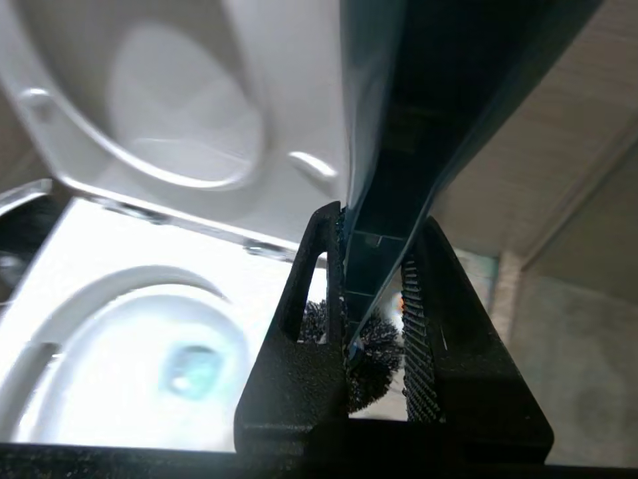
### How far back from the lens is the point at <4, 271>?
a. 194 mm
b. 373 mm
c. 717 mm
c. 717 mm

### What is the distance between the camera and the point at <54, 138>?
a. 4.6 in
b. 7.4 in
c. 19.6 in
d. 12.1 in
c. 19.6 in

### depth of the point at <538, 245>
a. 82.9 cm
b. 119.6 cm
a. 82.9 cm

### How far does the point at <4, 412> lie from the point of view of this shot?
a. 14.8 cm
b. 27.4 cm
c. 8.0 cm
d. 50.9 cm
d. 50.9 cm

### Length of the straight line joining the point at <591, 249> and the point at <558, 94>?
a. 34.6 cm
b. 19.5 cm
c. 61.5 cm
a. 34.6 cm

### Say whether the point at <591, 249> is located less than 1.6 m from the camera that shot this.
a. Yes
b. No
a. Yes

